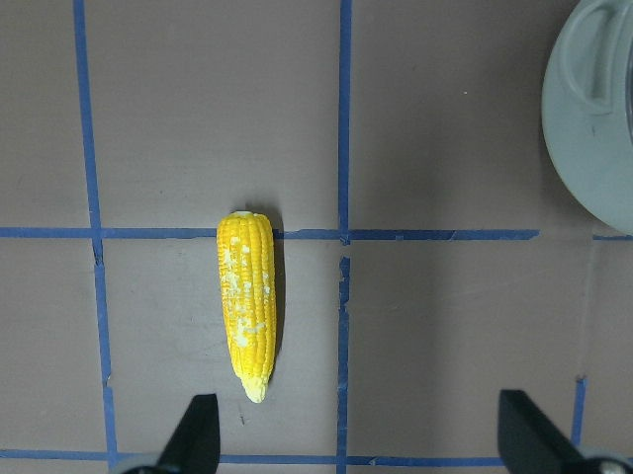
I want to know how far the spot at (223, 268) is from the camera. That's 404 millimeters.
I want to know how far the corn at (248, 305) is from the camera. That's 402 millimeters.
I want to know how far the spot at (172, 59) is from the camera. That's 415 millimeters.
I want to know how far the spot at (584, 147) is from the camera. That's 358 millimeters.
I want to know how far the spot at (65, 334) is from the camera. That's 460 millimeters.
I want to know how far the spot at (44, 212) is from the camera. That's 440 millimeters.
